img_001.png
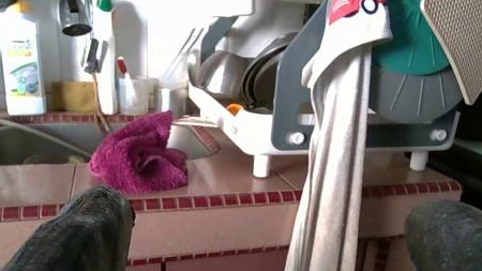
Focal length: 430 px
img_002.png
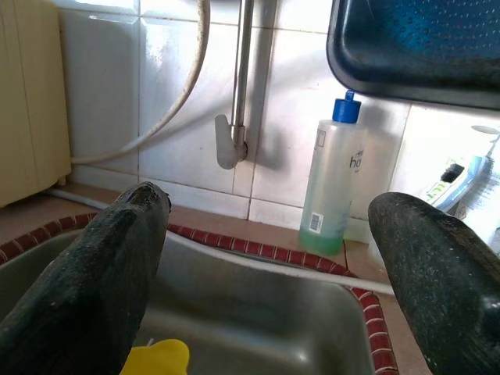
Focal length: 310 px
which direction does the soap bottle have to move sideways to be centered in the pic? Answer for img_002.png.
left
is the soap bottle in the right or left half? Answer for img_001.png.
left
